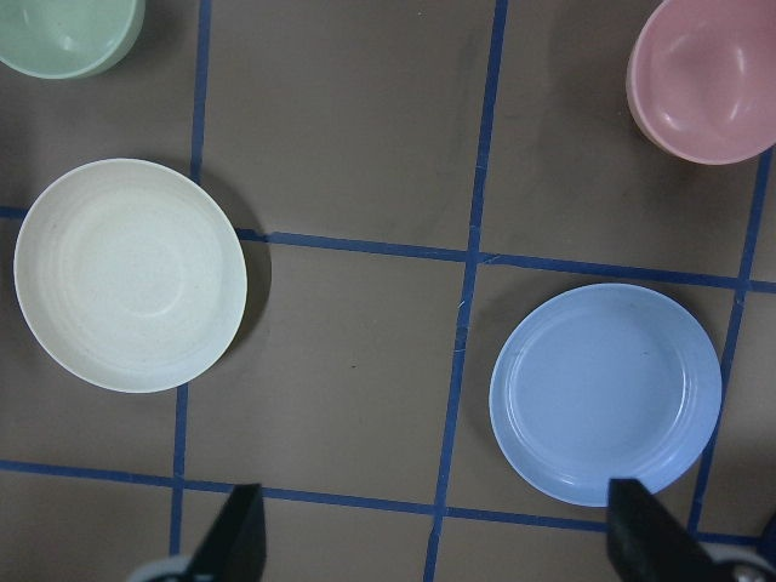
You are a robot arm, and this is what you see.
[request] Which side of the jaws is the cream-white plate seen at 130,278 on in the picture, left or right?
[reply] left
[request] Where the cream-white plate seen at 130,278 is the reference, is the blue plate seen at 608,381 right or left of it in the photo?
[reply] right
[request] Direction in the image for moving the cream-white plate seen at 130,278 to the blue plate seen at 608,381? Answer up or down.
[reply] down
